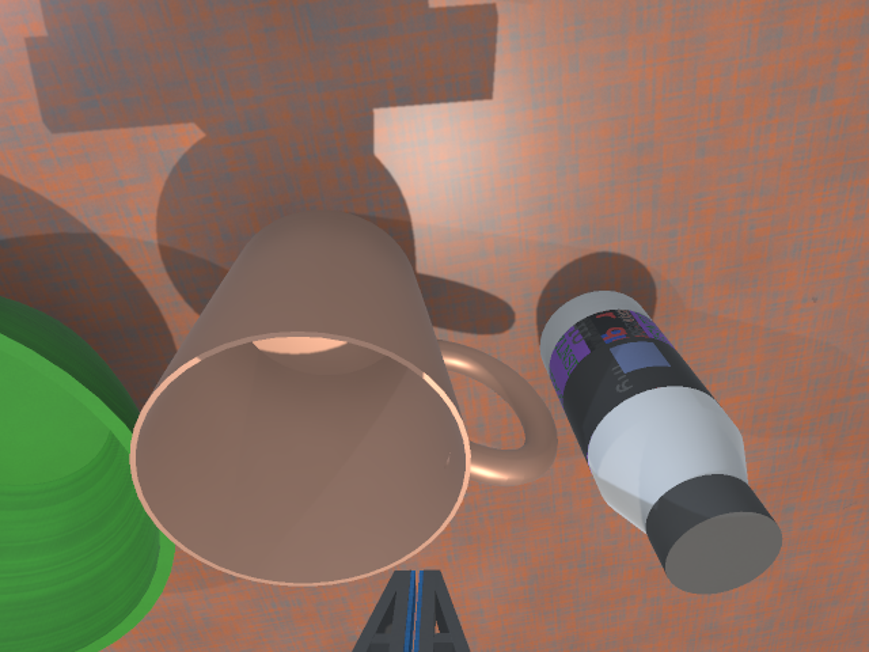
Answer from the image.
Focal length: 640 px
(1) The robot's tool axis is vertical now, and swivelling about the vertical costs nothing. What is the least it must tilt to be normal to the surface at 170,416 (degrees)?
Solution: 86
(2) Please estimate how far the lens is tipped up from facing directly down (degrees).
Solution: 30
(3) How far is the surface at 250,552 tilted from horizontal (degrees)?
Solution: 87
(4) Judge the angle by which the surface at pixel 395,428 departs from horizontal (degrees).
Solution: 86
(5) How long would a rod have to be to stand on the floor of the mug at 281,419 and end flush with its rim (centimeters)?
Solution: 9
